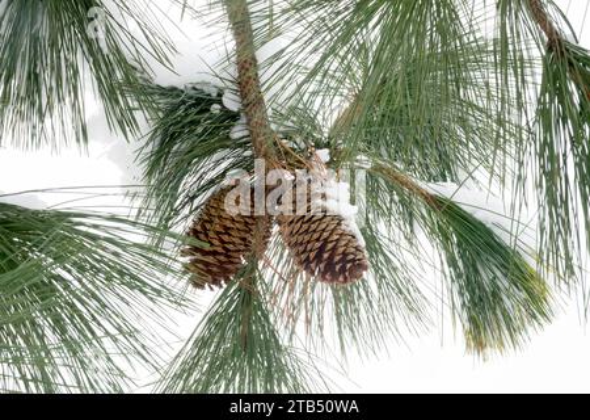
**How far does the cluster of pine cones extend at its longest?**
~15 cm

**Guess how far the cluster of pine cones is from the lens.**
~127 cm

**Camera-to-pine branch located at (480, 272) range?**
~139 cm

